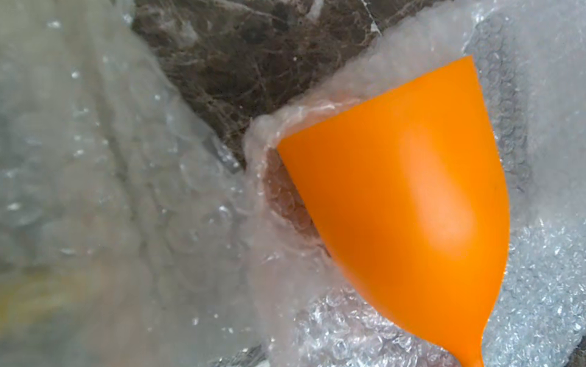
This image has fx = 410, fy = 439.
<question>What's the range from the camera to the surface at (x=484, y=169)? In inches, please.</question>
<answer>5.3 inches</answer>
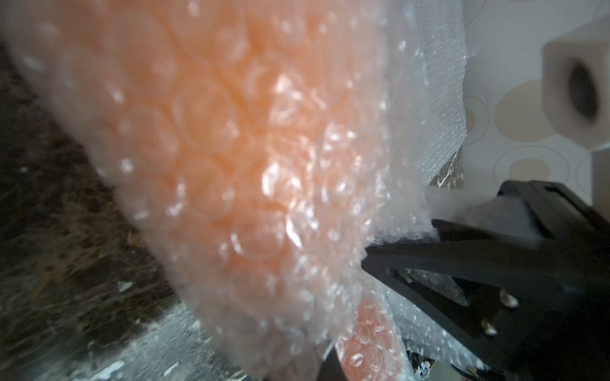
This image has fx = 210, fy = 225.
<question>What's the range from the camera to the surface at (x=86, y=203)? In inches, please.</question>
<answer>3.3 inches</answer>
